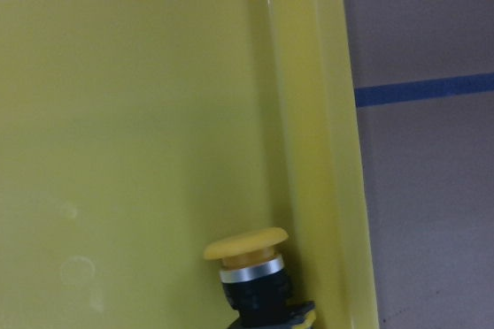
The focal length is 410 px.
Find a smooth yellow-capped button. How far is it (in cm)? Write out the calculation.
Position in the image: (250, 248)
Opposite edges: (242, 233), (250, 265)
Apparent size = √((250 − 242)² + (265 − 233)²) = 33 px
Real size ≈ 1.5 cm
Distance from the camera = focal length × real size / apparent size = 410 × 1.5 / 33 = 18.6 cm
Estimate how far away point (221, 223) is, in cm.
20.1
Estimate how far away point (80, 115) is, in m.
0.189
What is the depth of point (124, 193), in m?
0.193
